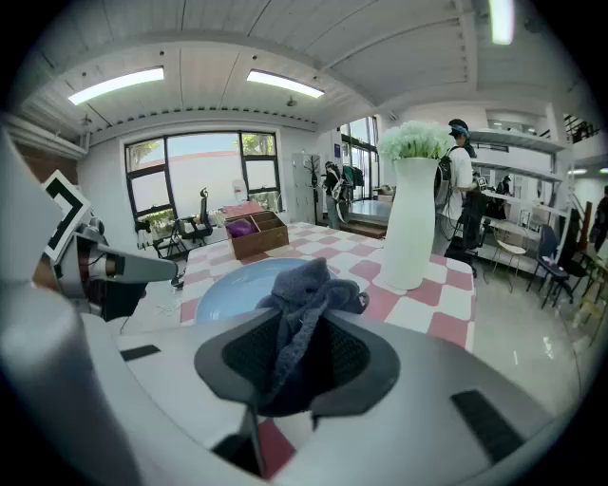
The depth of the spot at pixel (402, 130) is 15.3 centimeters.
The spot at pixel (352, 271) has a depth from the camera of 31.8 centimeters.
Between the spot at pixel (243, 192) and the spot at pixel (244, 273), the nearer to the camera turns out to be the spot at pixel (244, 273).
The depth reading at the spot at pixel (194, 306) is 23.6 centimeters.
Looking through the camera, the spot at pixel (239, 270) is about 30.2 centimeters away.
